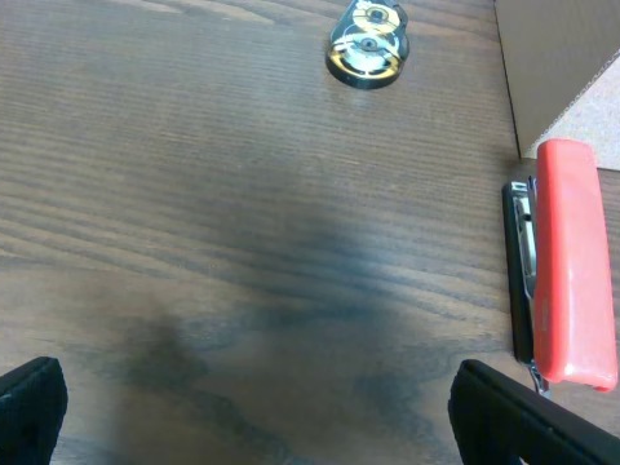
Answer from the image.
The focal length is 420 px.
Query: How far do the fingertips need to slide left or right to match up with the red stapler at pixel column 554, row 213? Give it in cm.
Result: Right by 11.9 centimeters.
Query: What's the remaining forward stroke to the red stapler? Give it in cm.
Result: 8.1 centimeters.
Query: I'd like to know the vertical offset, gripper frame, from my fingers' line to the red stapler. Give it in cm.
Result: Up by 0.6 centimeters.
